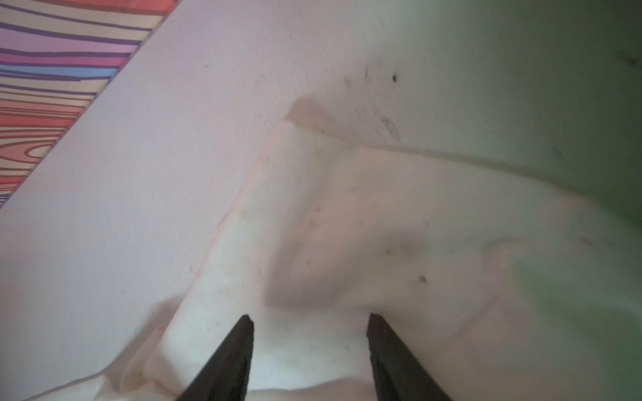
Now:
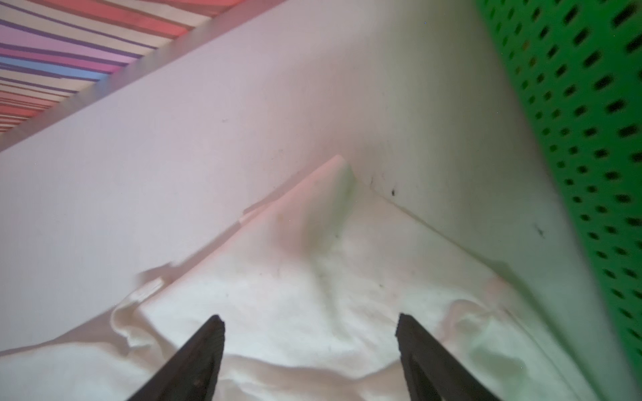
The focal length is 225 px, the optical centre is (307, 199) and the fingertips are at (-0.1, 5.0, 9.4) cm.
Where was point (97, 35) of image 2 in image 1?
[98, 26]
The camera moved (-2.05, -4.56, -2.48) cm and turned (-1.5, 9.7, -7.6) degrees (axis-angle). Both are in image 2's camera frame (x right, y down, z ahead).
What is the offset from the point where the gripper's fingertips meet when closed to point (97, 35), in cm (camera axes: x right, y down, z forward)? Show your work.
Same point in image 1: (98, 26)
Lens distortion: small
Corrected for the turn = (98, 26) rotated by (1.5, -9.7, 7.6) degrees = (39, -54)
Shift in y = -54 - 35 = -89 px
Pixels from centre = -54 - 199 = -253 px
Depth = (focal length * move down - pixels from centre * move ahead) / shift = (225 * (-4.56) - (-253) * (-2.48)) / (-89) = (-1026 - 627.44) / (-89) = -1653.44 / (-89) = 18.6 cm
Right of the camera ~ -17.4 cm
Down from the camera ~ -12.8 cm
From the fingertips = (right, down, depth) - fingertips = (-17.4, -12.8, 18.6) - (-0.1, 5.0, 9.4) = (-17.3, -17.8, 9.2) cm
Between the fingers? no
